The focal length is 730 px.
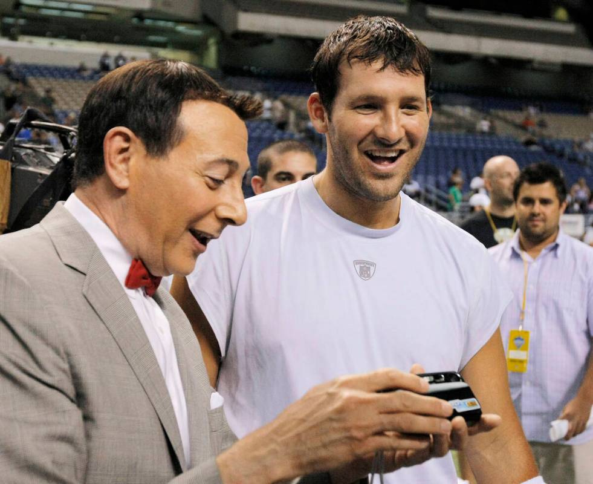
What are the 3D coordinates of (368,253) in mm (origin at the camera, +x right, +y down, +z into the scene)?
(154, 24, 1556)

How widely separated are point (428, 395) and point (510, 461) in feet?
1.99

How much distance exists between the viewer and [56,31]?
820 inches

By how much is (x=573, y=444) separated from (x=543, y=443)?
272mm

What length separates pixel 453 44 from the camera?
21234 mm

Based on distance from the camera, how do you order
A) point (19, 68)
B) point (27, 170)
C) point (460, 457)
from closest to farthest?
point (27, 170) < point (460, 457) < point (19, 68)

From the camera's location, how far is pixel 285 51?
2250 cm

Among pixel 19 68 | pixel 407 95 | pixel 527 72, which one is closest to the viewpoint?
pixel 407 95

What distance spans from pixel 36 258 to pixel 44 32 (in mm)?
21528

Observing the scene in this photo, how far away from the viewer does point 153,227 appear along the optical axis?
1148 mm

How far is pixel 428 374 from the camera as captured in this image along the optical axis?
1.10 metres

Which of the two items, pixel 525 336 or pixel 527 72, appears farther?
pixel 527 72

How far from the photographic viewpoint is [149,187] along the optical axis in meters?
1.13

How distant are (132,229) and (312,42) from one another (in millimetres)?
21321

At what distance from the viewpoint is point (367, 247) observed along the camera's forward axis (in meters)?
1.56

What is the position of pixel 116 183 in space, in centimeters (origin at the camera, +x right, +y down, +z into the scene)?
(-28, -9, 112)

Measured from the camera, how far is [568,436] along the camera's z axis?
9.62 ft

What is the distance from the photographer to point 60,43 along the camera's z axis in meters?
20.8

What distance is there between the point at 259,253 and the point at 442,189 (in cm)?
1187

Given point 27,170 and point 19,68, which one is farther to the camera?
point 19,68

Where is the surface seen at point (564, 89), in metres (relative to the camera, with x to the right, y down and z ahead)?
(9.05, -5.16, 24.58)

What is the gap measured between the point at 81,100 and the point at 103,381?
15078 mm

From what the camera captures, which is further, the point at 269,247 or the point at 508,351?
the point at 508,351
